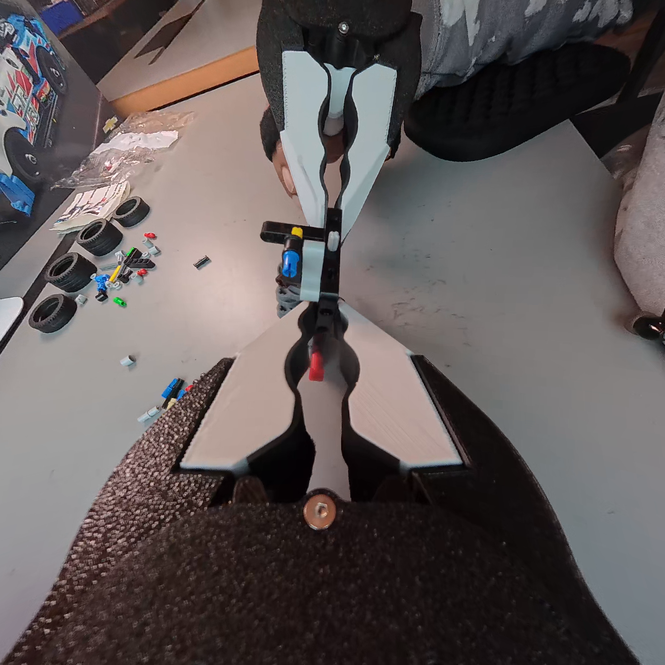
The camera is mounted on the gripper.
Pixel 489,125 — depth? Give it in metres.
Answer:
0.24 m.
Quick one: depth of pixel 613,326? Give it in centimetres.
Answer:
That's 16 cm.
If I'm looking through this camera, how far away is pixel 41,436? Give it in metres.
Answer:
I'd estimate 0.23 m.
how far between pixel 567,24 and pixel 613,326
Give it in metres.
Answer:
I get 0.27 m.
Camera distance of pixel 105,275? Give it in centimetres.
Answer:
About 31 cm.
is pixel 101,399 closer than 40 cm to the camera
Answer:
Yes.
